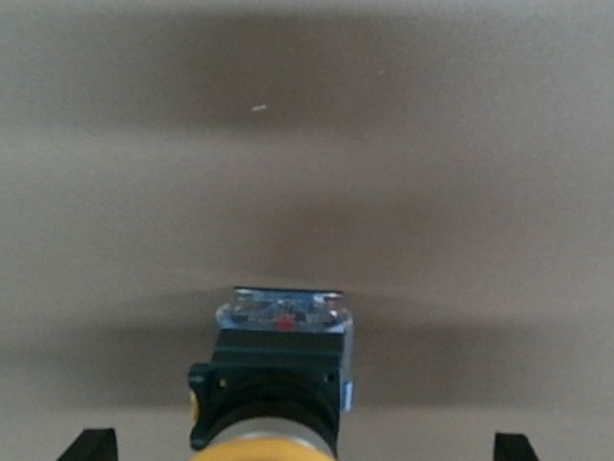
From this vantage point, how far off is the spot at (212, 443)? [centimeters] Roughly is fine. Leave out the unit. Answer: 12
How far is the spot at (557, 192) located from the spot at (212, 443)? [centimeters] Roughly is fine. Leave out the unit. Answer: 11
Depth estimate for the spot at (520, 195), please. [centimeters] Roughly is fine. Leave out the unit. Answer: 17
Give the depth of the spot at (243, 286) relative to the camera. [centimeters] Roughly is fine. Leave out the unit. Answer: 18
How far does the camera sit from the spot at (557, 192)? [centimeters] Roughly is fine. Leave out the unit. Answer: 17
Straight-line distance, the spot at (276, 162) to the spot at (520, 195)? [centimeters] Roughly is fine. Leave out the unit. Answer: 7
